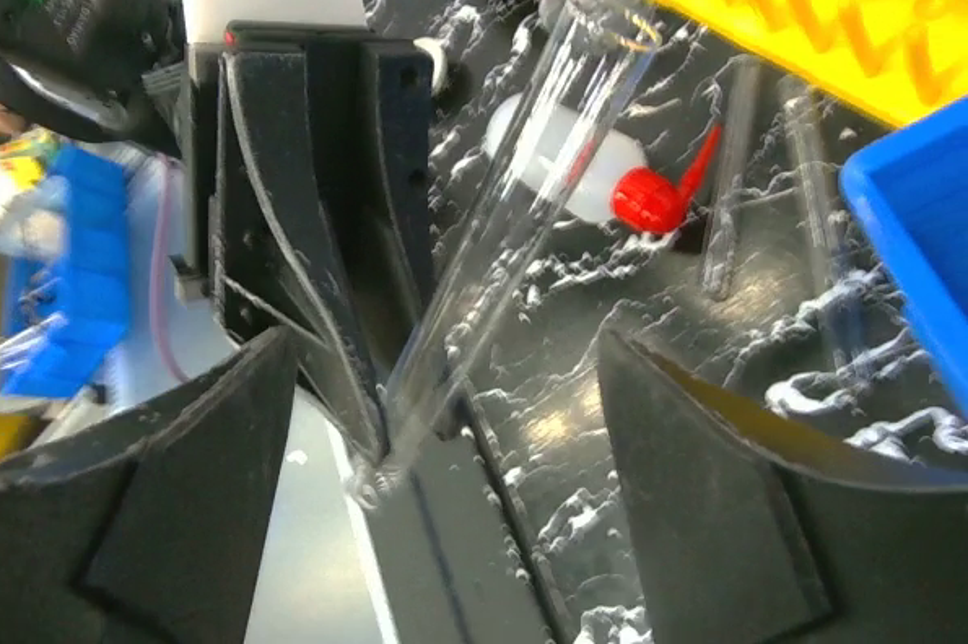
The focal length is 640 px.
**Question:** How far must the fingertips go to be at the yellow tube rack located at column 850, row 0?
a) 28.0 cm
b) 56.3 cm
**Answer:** a

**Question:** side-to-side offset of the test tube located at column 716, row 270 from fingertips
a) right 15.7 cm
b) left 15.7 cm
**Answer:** a

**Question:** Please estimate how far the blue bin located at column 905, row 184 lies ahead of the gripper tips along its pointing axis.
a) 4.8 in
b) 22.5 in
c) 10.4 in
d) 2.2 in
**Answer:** a

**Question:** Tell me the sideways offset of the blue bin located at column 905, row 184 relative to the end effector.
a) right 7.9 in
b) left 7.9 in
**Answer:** a

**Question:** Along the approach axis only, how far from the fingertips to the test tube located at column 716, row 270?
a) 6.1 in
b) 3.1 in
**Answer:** a

